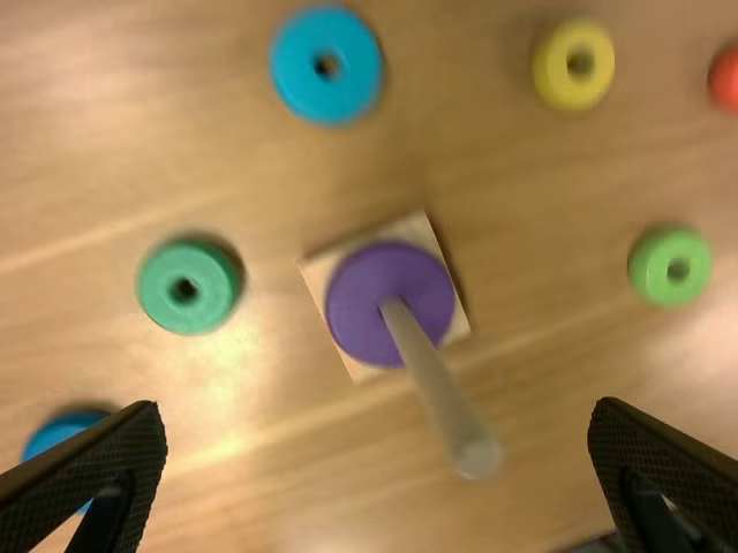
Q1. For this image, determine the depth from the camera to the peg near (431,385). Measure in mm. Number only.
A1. 154

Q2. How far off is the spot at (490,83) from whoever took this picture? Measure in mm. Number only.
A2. 279

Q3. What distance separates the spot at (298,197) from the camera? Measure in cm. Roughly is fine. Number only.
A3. 28

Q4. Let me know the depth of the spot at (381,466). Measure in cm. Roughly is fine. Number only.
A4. 33

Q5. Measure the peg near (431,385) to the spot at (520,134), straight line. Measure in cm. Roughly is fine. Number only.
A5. 20

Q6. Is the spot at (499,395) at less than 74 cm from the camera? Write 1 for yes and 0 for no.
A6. 1

